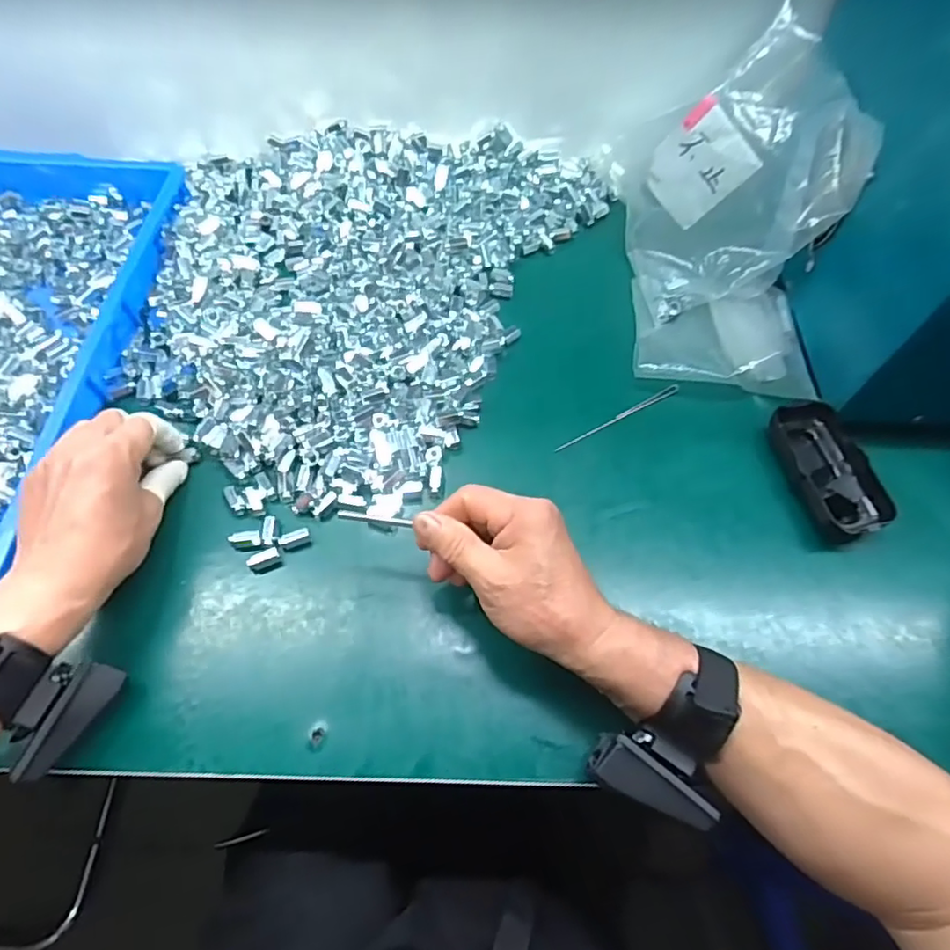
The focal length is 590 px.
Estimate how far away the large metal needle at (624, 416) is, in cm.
48.9
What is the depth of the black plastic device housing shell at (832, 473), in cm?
45.6
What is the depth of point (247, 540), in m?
0.42
